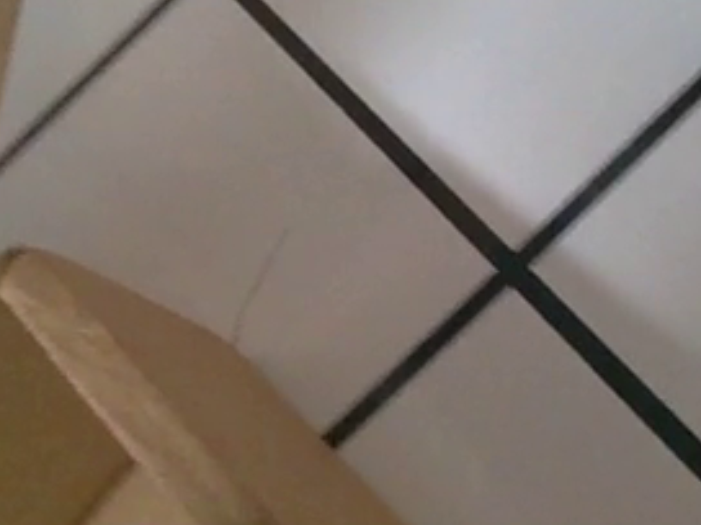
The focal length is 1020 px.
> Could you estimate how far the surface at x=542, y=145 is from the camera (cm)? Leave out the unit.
16.4
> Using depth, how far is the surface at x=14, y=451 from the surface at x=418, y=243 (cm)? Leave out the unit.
7.1
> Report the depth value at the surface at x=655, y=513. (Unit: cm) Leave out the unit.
13.7
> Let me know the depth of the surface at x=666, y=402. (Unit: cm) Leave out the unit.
14.2
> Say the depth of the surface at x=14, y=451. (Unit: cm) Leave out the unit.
16.1
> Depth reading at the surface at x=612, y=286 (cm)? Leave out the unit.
15.1
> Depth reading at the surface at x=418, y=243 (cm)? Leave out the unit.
16.8
